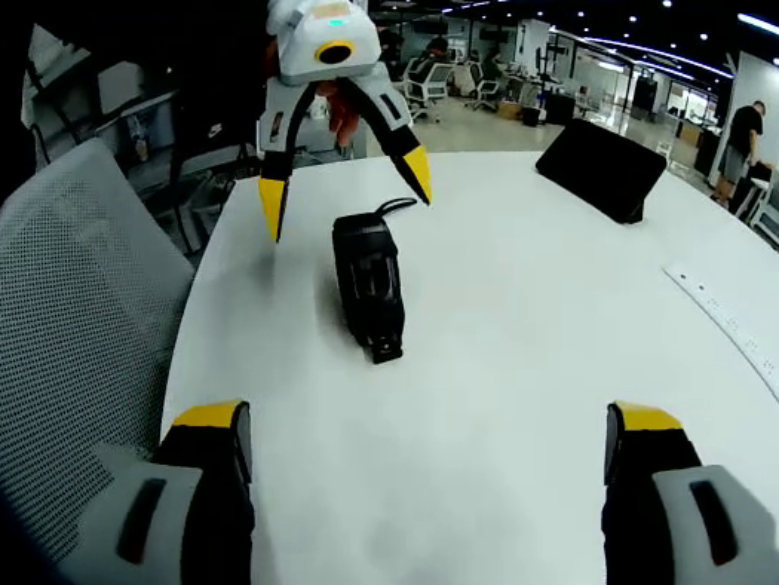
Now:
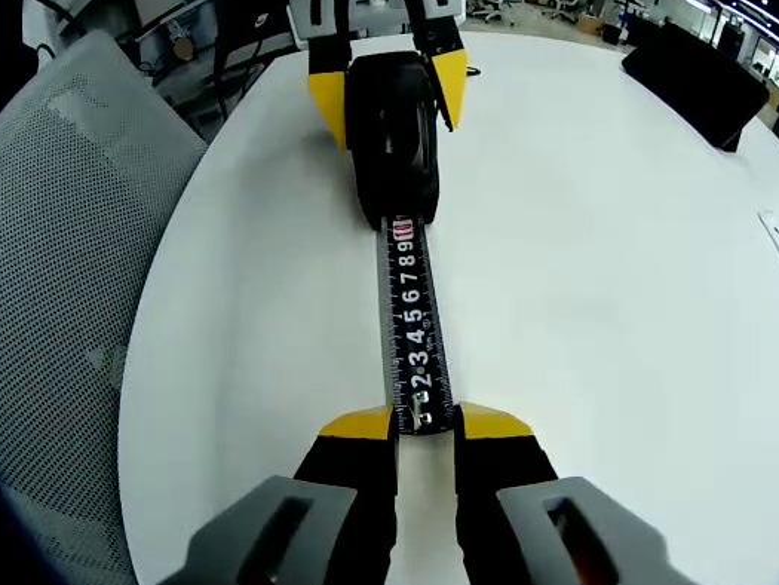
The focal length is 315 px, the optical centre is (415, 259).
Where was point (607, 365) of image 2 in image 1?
[539, 404]
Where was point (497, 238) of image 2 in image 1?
[444, 333]
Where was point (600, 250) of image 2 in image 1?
[521, 328]
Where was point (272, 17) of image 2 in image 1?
[224, 128]
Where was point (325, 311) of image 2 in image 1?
[330, 397]
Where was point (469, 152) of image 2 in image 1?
[415, 270]
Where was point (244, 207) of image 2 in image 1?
[243, 321]
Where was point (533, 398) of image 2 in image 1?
[488, 433]
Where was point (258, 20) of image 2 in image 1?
[212, 130]
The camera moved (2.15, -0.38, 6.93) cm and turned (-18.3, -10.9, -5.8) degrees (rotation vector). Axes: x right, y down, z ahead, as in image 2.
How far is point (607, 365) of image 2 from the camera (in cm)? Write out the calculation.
In image 1: (539, 404)
Lens distortion: too large to triangulate
Depth: about 13.0 cm
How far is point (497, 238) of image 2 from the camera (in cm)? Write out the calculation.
In image 1: (444, 333)
Lens distortion: small
Without the rotation = (444, 333) rotated by (18.3, 10.9, 5.8) degrees = (502, 237)
Shift in x = 502 - 497 = 5 px, too small to triangulate
Depth: about 17.7 cm
